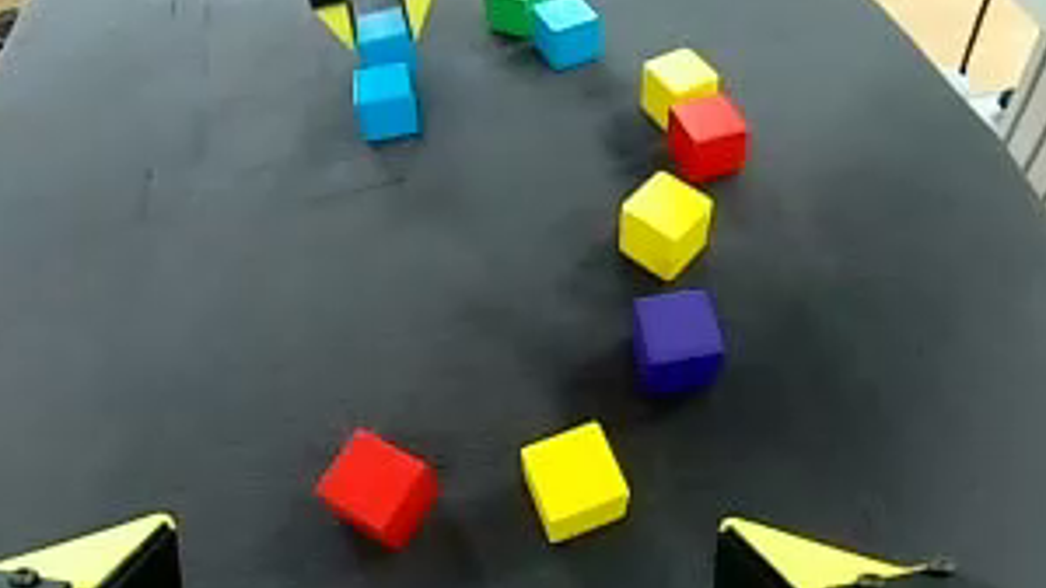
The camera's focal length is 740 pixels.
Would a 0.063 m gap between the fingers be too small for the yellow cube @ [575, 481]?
No
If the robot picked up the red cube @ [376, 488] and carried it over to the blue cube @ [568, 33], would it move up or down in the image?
up
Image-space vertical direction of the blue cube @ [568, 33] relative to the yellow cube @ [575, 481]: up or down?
up
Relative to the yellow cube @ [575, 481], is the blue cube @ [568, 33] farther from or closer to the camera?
farther
